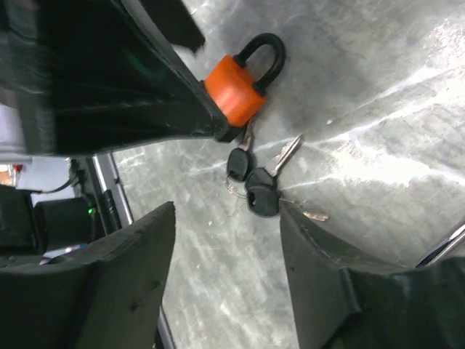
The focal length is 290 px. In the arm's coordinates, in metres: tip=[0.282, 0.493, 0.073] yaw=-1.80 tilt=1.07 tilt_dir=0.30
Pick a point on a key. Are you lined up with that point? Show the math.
Key: at (241, 160)
Spot straight below the gripper: (274, 201)
Offset right in the picture ≈ -0.028 m
Offset up in the picture ≈ 0.026 m
Picture right, in the arm's axes = (cos(yaw), sin(yaw)) = (cos(-1.80), sin(-1.80)) = (-0.227, -0.974)
Picture up, in the arm's axes = (-sin(yaw), cos(yaw)) = (0.974, -0.227)
Move = offset right · picture right + offset up · picture up = -0.028 · (-0.227, -0.974) + 0.026 · (0.974, -0.227) = (0.032, 0.021) m
New position = tip + move = (0.282, 0.493) + (0.032, 0.021) = (0.314, 0.514) m
Distance to move = √(0.032² + 0.021²) = 0.038 m
Lined up (within 0.02 m)? 0.038 ≥ 0.02, so no
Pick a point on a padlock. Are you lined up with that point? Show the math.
Padlock: at (237, 96)
Spot straight below the gripper: (274, 201)
Offset right in the picture ≈ -0.016 m
Offset up in the picture ≈ 0.066 m
Picture right, in the arm's axes = (cos(yaw), sin(yaw)) = (cos(-1.80), sin(-1.80)) = (-0.227, -0.974)
Picture up, in the arm's axes = (-sin(yaw), cos(yaw)) = (0.974, -0.227)
Move = offset right · picture right + offset up · picture up = -0.016 · (-0.227, -0.974) + 0.066 · (0.974, -0.227) = (0.068, 0.001) m
New position = tip + move = (0.282, 0.493) + (0.068, 0.001) = (0.350, 0.494) m
Distance to move = √(0.068² + 0.001²) = 0.068 m
Lined up (within 0.02 m)? 0.068 ≥ 0.02, so no
